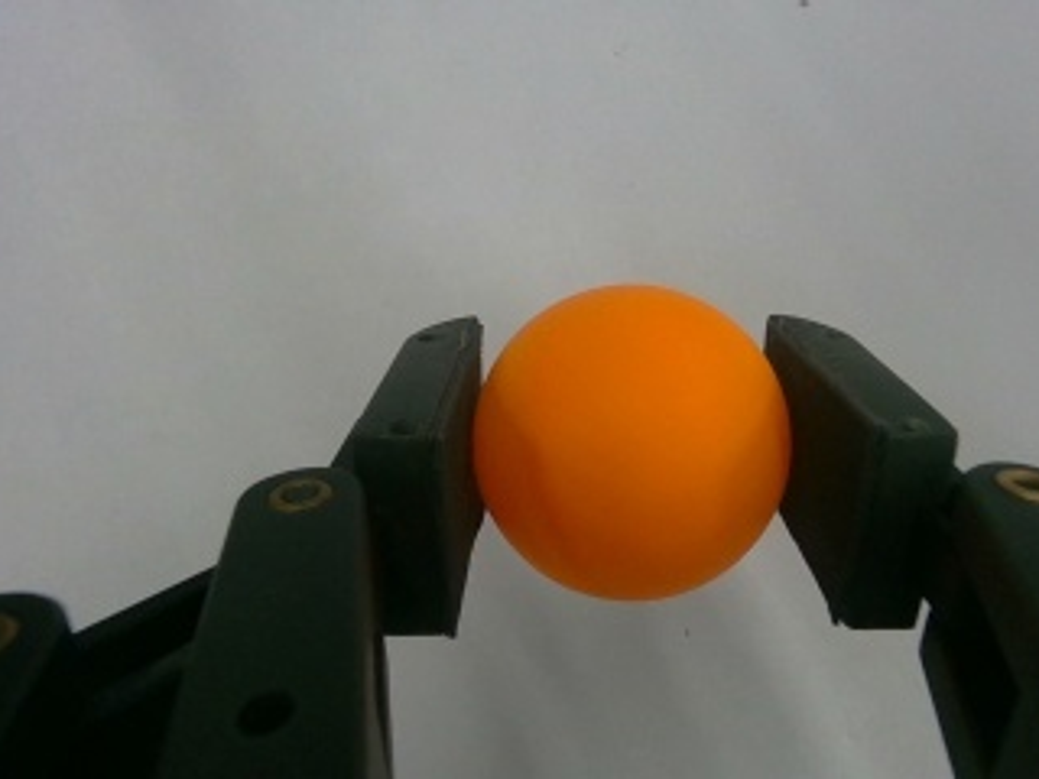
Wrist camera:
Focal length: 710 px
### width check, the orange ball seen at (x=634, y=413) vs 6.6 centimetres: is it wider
No.

